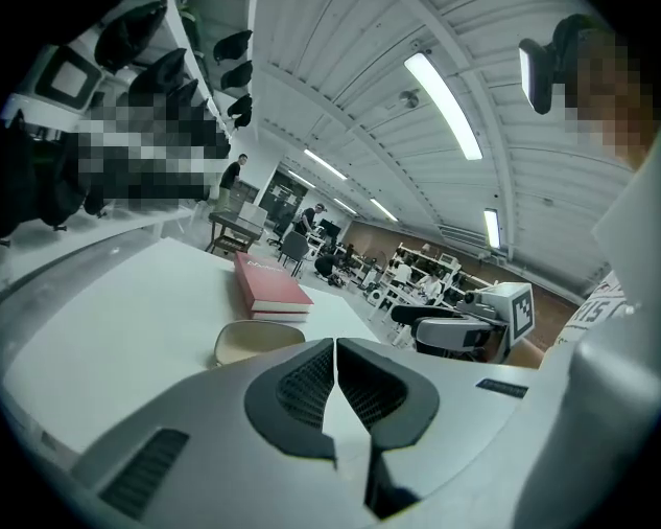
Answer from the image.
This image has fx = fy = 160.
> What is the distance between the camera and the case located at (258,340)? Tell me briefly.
Looks like 0.26 m.
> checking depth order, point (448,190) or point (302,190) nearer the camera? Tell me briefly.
Point (448,190), it seems.
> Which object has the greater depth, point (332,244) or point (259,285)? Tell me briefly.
Point (332,244), I'd say.
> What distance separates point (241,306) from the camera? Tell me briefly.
Estimated at 0.36 m.
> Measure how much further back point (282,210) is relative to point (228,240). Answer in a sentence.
Point (282,210) is farther by 2.61 m.
